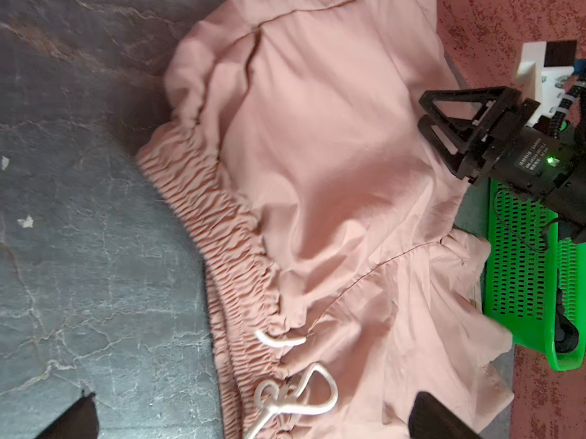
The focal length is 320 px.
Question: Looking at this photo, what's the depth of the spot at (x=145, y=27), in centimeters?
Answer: roughly 19.8 centimeters

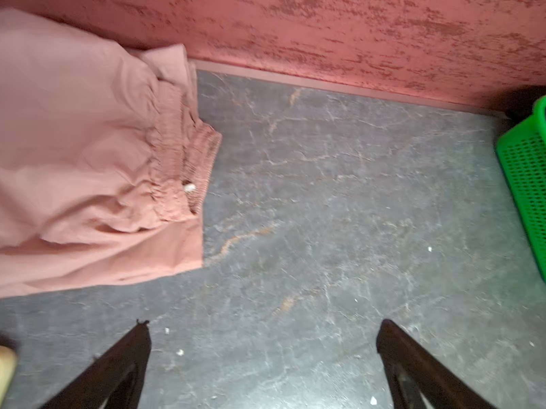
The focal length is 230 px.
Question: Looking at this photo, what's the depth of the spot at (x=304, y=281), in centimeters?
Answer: roughly 33.8 centimeters

